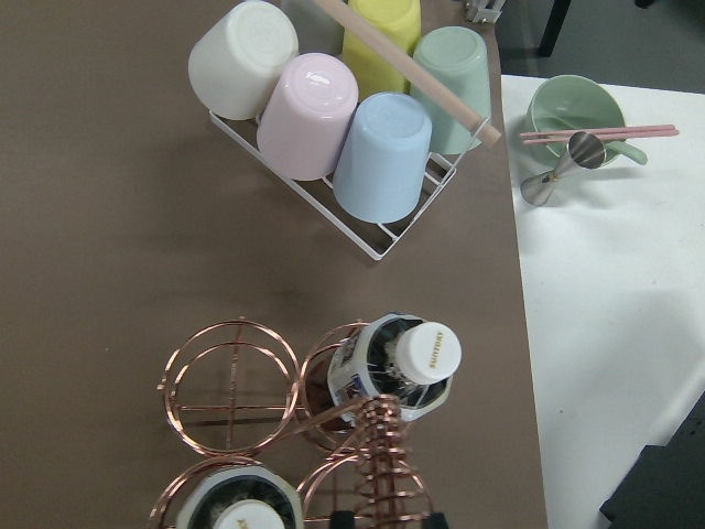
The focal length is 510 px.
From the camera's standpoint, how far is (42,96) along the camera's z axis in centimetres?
50.4

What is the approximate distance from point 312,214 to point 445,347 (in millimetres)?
256

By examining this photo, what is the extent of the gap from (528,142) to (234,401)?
461 millimetres

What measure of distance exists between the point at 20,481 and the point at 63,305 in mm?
146

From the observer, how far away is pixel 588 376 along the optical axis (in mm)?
629

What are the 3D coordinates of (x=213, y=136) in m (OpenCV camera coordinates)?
(-0.143, -0.134, 0.523)

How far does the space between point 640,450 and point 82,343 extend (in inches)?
24.58

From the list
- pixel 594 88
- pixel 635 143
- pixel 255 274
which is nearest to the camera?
pixel 255 274

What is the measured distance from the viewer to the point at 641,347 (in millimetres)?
652

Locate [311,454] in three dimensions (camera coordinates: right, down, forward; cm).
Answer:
(-3.7, 16.6, 45.4)

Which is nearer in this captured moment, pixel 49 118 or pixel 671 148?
pixel 49 118

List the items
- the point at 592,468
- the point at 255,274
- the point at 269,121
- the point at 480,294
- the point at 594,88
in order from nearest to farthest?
the point at 269,121 < the point at 255,274 < the point at 480,294 < the point at 592,468 < the point at 594,88

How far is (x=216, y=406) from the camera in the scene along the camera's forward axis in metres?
0.452

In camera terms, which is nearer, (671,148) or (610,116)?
(610,116)

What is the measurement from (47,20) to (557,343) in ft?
2.224

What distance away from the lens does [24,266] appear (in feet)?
1.502

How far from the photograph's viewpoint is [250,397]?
1.506 feet

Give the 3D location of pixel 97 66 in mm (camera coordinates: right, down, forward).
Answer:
(-262, -206, 523)

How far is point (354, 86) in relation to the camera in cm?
37.9

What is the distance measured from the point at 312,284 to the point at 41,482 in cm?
27.8

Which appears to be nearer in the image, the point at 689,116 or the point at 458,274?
the point at 458,274

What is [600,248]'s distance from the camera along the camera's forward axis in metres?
0.683

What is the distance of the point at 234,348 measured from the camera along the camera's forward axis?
468 mm
